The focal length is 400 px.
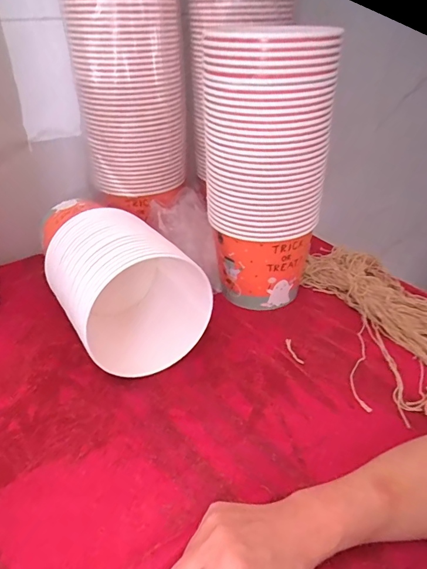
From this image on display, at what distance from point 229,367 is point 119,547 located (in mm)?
238

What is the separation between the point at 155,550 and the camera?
339 mm

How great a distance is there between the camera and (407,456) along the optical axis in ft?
1.19

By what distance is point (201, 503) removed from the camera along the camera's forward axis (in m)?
0.38

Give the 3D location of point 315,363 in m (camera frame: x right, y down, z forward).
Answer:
(0.135, 0.104, 0.525)

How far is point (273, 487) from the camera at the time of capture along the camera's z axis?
1.266 ft

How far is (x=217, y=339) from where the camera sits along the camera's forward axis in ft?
1.84

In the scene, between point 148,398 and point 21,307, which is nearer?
point 148,398

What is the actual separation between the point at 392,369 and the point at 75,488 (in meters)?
0.39

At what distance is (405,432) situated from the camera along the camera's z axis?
0.43 m

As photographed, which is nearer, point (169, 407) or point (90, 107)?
point (169, 407)

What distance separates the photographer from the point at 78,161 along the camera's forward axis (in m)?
0.71

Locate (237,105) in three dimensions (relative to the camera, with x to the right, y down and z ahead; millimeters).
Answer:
(28, -209, 464)

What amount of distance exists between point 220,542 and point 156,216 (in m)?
0.46

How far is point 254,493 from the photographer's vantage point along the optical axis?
1.256 feet

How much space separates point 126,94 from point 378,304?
486 millimetres

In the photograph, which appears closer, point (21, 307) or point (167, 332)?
point (167, 332)

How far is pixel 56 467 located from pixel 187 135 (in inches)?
22.28

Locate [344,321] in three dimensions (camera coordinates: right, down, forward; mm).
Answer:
(195, 56, 596)

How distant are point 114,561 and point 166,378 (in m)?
0.20

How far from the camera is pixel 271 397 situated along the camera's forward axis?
1.578 ft

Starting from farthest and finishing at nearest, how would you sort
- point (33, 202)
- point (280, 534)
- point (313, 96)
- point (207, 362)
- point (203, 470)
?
point (33, 202) > point (207, 362) > point (313, 96) > point (203, 470) > point (280, 534)

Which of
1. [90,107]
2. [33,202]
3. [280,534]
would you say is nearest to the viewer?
[280,534]
